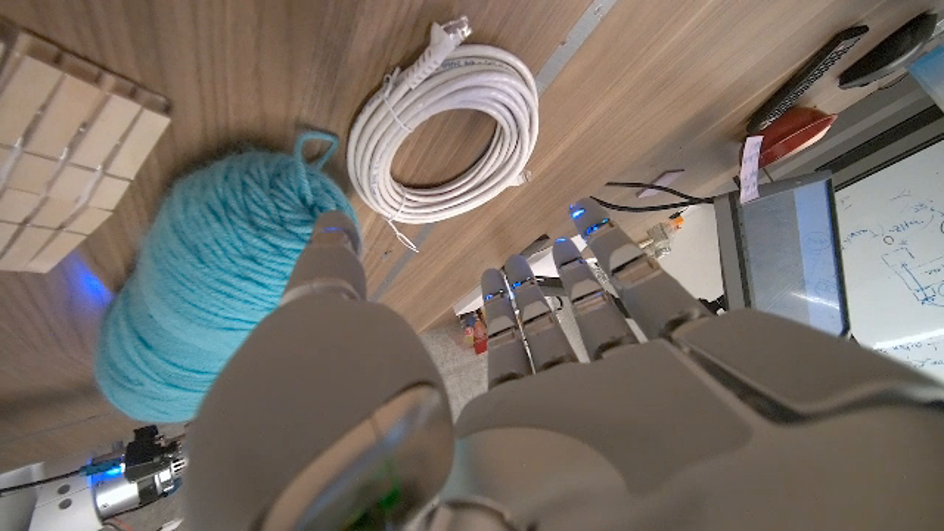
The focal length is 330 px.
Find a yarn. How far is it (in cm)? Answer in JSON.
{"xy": [241, 208], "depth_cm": 16.3}
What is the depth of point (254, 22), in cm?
14.5
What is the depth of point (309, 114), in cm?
19.4
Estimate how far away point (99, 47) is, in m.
0.132
